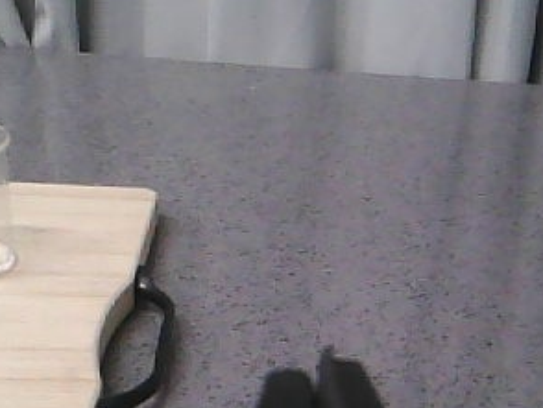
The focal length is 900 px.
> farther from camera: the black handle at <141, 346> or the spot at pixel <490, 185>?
spot at pixel <490, 185>
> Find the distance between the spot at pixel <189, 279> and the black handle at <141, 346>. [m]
0.062
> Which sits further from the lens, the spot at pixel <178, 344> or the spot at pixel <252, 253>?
spot at pixel <252, 253>
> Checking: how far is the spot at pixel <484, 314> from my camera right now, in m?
0.435
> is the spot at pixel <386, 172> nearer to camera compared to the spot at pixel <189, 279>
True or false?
False
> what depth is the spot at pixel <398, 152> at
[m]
0.624
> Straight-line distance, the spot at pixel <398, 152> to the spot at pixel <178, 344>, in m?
0.274
